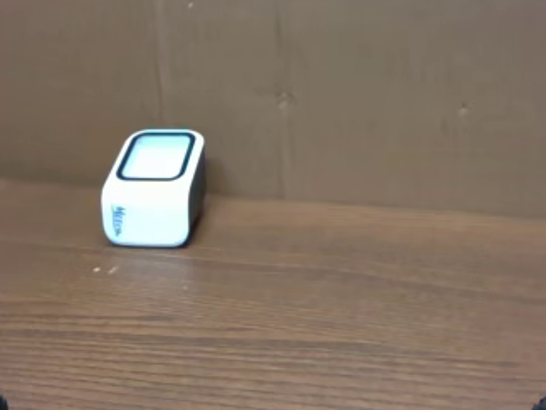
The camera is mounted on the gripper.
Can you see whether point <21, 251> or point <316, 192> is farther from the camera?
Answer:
point <316, 192>
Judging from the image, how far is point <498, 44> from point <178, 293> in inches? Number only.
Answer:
15.1
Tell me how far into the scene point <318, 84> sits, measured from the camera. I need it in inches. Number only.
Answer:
23.5
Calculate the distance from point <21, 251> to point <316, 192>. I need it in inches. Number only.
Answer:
13.0
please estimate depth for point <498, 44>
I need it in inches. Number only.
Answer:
21.0
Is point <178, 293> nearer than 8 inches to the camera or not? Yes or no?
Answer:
No.
